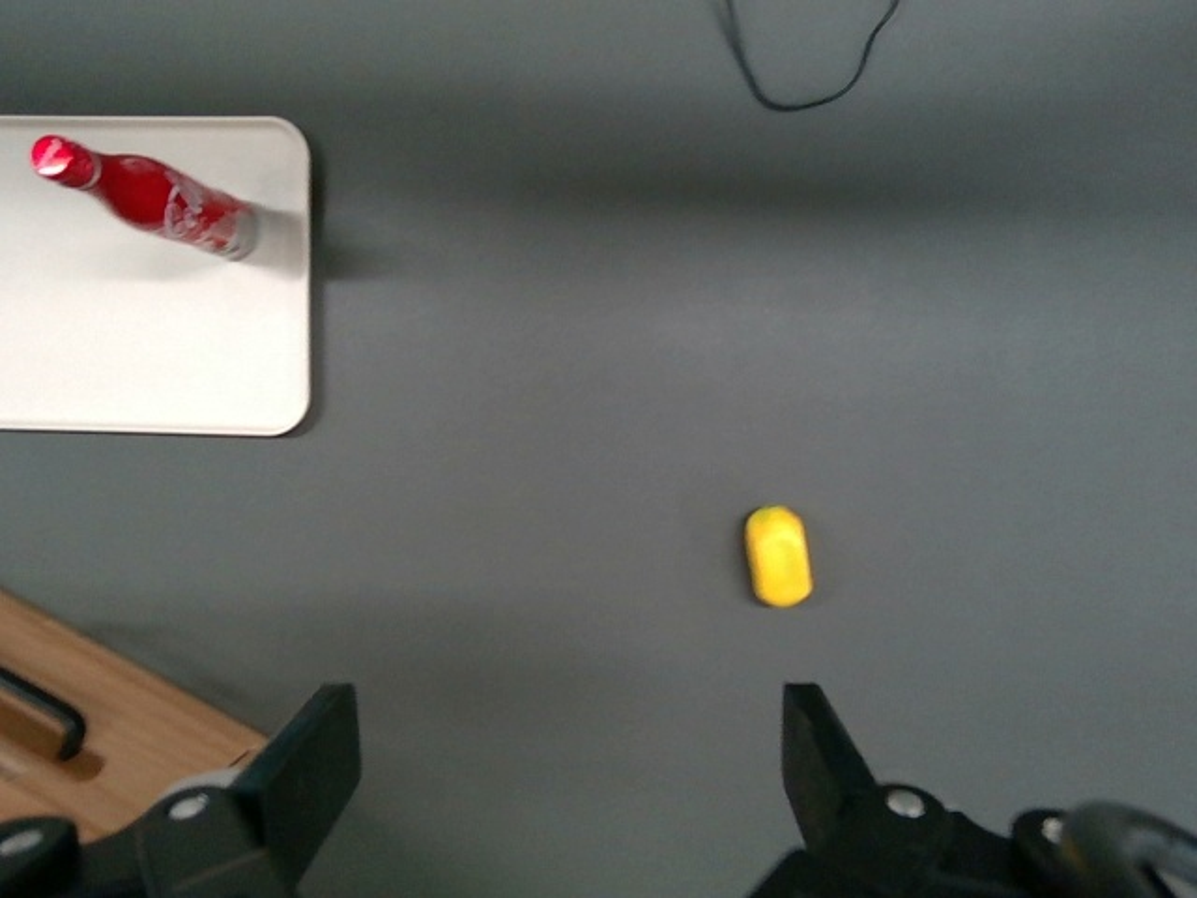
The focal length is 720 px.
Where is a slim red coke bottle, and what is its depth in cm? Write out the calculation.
Location: (146, 195)
Opposite edges: (130, 222), (158, 163)
Size in pixels = sqrt((158 - 130)**2 + (222 - 163)**2) = 65 px
Actual size ~ 4.5 cm
Distance = focal length * actual size / size in pixels = 720 * 4.5 / 65 = 49.8 cm
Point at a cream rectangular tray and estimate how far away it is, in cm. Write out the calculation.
Location: (135, 332)
Opposite edges: (155, 118), (155, 431)
Size in pixels = 431 - 118 = 313 px
Actual size ~ 26.7 cm
Distance = focal length * actual size / size in pixels = 720 * 26.7 / 313 = 61.4 cm
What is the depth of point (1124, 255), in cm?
57.8
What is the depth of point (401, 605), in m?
0.624
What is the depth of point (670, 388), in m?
0.602
